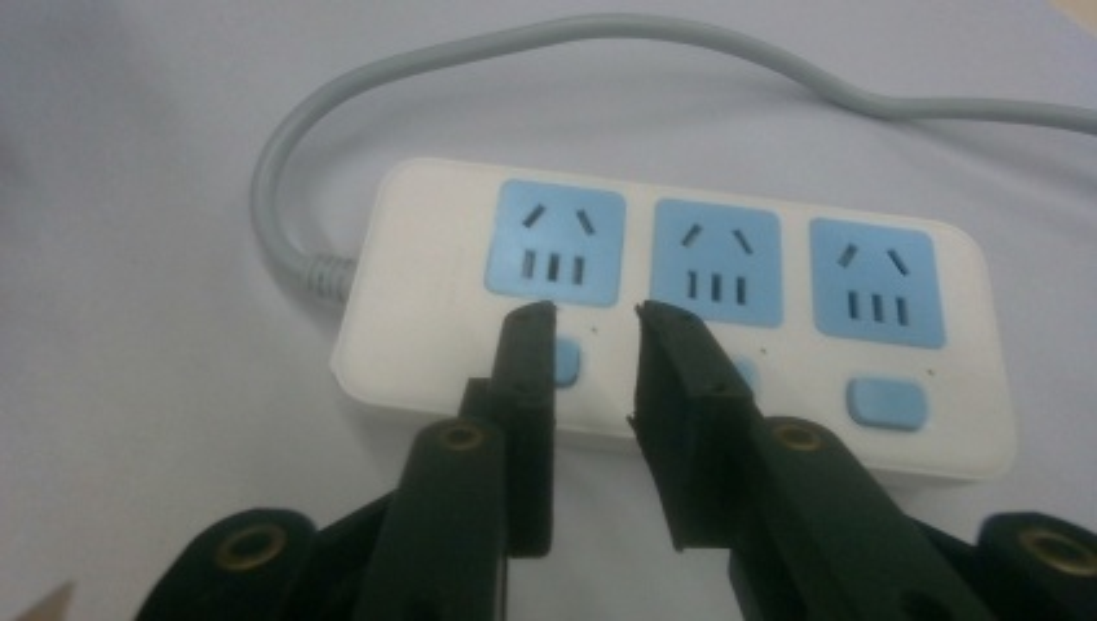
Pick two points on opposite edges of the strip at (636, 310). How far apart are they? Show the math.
Actual span ≈ 16.6 cm
Edge pixels: (355, 275), (999, 356)
Span in the image = √((999 - 355)² + (356 - 275)²) = 649 px
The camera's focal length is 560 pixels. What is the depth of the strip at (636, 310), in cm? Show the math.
Depth = focal length · actual span / span in the image = 560 · 16.6 / 649 = 14.3 cm
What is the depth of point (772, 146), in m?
0.202
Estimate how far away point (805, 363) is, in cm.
14.0
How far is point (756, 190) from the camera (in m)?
0.195
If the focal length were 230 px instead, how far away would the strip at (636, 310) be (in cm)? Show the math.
Depth = focal length · actual span / span in the image = 230 · 16.6 / 649 = 5.9 cm
